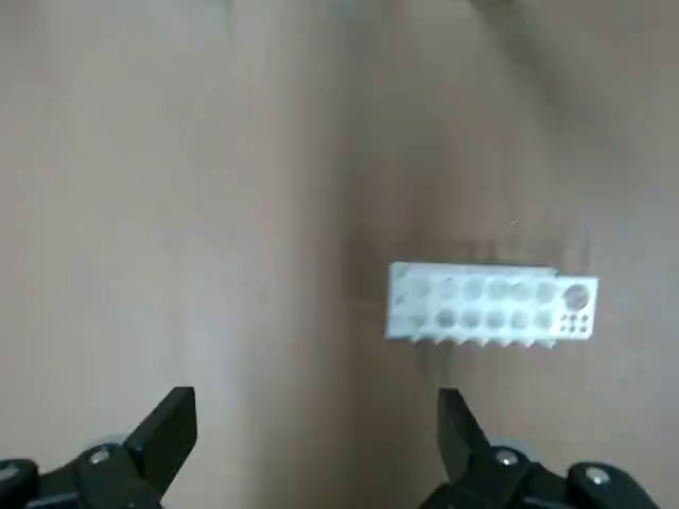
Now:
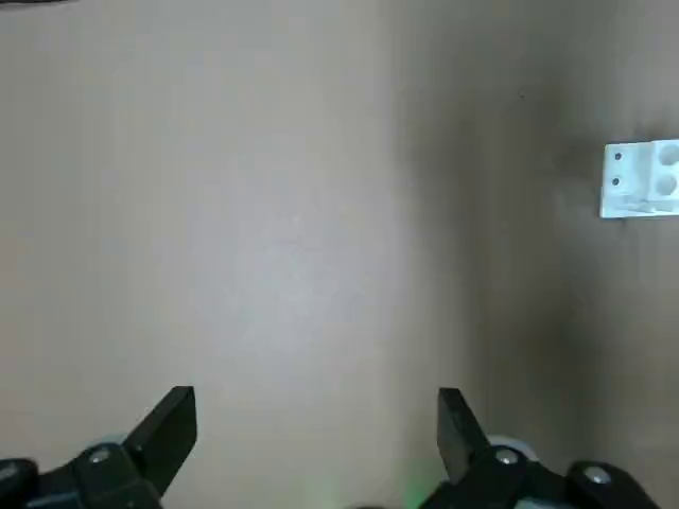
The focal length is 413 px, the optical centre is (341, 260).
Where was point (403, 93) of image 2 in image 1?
[185, 192]
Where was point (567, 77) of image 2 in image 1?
[351, 193]
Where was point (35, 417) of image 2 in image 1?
out of view
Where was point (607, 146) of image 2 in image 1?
[391, 265]
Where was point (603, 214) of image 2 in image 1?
[390, 333]
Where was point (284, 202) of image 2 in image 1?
[54, 291]
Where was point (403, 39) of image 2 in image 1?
[186, 140]
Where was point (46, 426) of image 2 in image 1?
out of view
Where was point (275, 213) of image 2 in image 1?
[43, 302]
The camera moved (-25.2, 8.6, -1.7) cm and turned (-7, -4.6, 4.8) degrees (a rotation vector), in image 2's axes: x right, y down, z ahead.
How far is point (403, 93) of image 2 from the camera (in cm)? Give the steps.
In image 1: (185, 192)
Lens distortion: small
With the camera's turn undone = (185, 192) rotated by (7, 4.6, -4.8) degrees = (211, 154)
Disparity in x = 211 - 403 = -192 px
Pixels from centre = 211 - 341 = -130 px
Depth = (focal length · move right - pixels from centre · move ahead) / disparity = (413 · (-25.2) - (-130) · (-1.7)) / (-192) = (-10407.6 - 221) / (-192) = -10628.6 / (-192) = 55.4 cm
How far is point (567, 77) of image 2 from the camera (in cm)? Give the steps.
In image 1: (351, 193)
Lens distortion: small
With the camera's turn undone = (351, 193) rotated by (7, 4.6, -4.8) degrees = (377, 137)
Disparity in x = 377 - 567 = -190 px
Pixels from centre = 377 - 341 = 36 px
Depth = (focal length · move right - pixels from centre · move ahead) / disparity = (413 · (-25.2) - 36 · (-1.7)) / (-190) = (-10407.6 - (-61.2)) / (-190) = -10346.4 / (-190) = 54.5 cm
